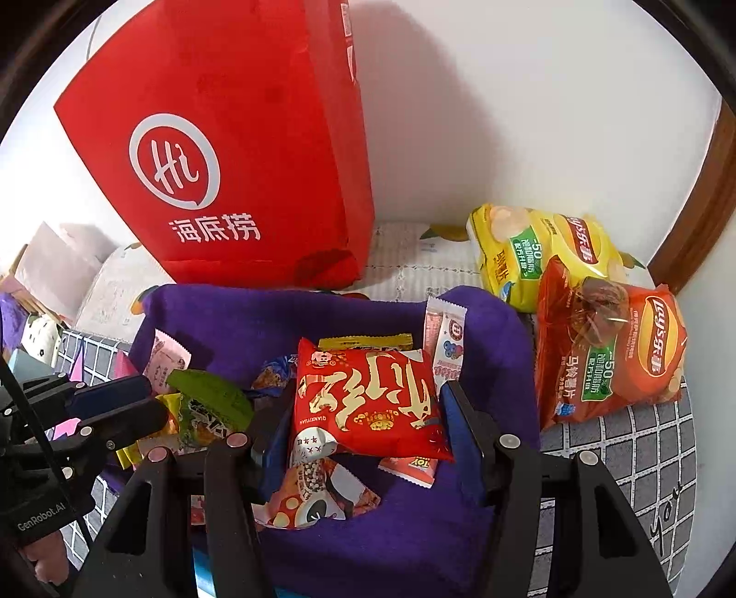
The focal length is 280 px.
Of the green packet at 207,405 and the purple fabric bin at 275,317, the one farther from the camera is the purple fabric bin.
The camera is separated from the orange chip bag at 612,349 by 0.146 m.
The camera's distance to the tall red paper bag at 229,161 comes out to 0.135 m.
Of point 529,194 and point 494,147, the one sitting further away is point 529,194.
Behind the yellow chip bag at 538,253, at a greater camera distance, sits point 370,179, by 0.073 m.
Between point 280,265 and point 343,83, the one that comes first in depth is point 343,83.
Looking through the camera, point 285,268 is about 0.222 m away.
